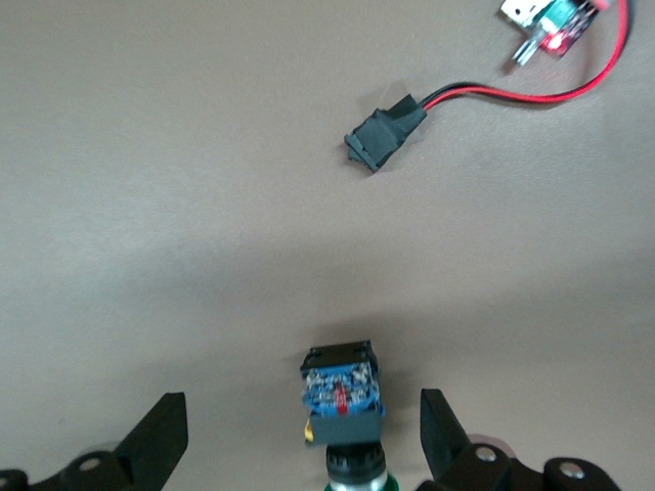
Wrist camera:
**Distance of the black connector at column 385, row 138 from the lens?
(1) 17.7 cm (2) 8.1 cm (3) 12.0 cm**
1

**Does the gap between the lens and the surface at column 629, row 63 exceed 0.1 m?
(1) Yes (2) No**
1

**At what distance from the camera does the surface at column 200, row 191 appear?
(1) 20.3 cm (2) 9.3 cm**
1

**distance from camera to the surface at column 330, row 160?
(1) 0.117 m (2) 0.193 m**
2

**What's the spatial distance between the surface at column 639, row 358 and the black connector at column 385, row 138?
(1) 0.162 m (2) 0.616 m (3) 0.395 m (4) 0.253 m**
1

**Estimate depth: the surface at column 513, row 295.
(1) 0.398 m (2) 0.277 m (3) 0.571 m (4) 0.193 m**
4

